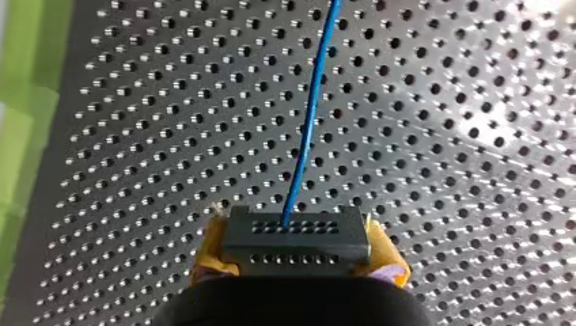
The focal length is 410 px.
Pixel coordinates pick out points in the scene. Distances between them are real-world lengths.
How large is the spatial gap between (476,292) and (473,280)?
15mm

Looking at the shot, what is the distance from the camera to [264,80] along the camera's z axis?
309 mm

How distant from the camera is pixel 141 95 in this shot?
319 mm

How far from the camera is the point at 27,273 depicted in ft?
1.213

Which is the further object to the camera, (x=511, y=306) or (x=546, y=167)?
(x=511, y=306)

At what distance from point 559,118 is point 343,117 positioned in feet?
0.511

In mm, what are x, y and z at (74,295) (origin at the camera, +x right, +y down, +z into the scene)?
(-195, 109, 371)

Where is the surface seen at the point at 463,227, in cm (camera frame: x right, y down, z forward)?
(13.8, 4.2, 32.6)

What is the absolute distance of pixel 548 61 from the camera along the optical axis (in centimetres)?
28.9

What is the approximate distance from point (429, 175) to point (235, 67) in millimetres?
171

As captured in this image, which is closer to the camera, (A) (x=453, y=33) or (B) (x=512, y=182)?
(A) (x=453, y=33)

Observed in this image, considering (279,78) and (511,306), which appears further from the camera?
(511,306)

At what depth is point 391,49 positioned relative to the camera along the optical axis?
0.296m

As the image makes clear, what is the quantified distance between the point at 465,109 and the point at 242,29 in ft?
0.570

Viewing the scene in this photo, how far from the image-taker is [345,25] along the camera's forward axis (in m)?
0.298

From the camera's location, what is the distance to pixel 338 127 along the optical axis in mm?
313

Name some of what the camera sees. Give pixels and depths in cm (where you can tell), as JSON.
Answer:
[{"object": "perforated table", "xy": [476, 136], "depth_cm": 30.8}, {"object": "connector", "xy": [296, 231]}, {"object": "blue cable", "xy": [309, 116]}]

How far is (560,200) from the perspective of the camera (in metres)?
0.313
